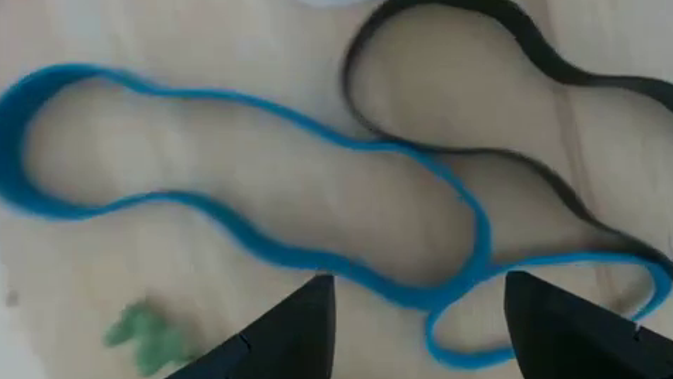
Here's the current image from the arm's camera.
Say the depth of the spot at column 226, row 13. Reply in plain English. -> From the lens, the spot at column 226, row 13 is about 14.9 cm away.
How far is the spot at column 662, row 351 from where the picture was taken? Reply in plain English. -> The spot at column 662, row 351 appears at a camera distance of 6.1 cm.
distance camera the spot at column 347, row 242
Reply in plain English. -> The spot at column 347, row 242 sits 15.0 cm from the camera.
In this picture, how far from the camera is the spot at column 471, row 160? Reply in plain English. -> Relative to the camera, the spot at column 471, row 160 sits at a depth of 14.3 cm.
